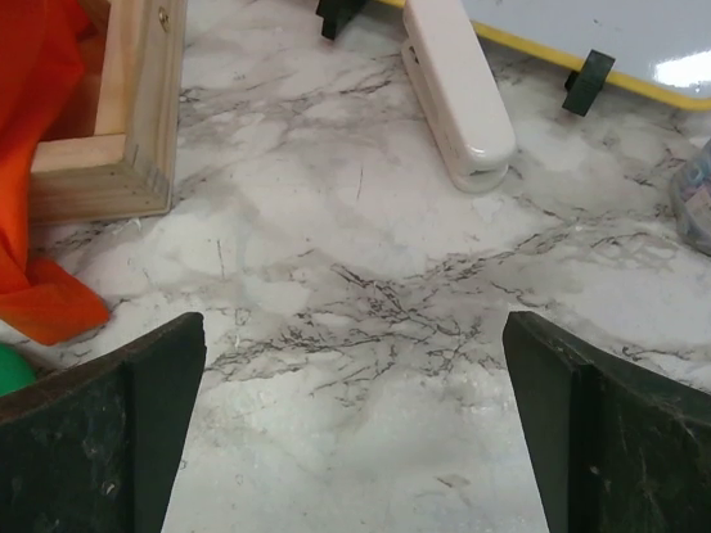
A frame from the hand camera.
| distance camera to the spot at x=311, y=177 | 10.9 inches. |
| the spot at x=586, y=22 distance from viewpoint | 10.0 inches. |
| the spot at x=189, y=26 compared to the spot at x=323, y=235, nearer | The spot at x=323, y=235. |
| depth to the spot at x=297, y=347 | 9.7 inches. |
